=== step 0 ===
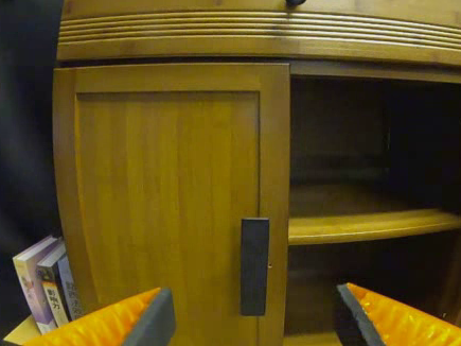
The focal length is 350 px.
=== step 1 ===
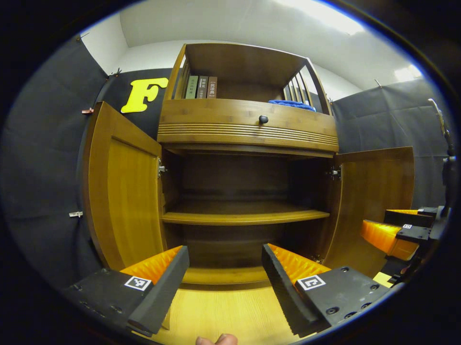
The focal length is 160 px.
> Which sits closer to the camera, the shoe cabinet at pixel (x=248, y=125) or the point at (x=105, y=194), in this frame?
the point at (x=105, y=194)
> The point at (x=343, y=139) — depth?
around 102.8 cm
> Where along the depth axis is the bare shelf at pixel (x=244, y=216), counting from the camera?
around 45.0 cm
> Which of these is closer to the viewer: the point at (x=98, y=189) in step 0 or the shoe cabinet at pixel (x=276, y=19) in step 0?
the shoe cabinet at pixel (x=276, y=19) in step 0
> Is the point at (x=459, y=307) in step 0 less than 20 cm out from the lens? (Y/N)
N
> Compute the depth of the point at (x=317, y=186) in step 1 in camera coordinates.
around 53.8 cm
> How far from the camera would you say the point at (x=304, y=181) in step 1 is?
around 64.7 cm
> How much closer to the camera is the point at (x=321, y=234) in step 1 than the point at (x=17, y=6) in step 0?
23.9 cm
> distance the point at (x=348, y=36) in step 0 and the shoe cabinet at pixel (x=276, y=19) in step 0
around 8.5 cm
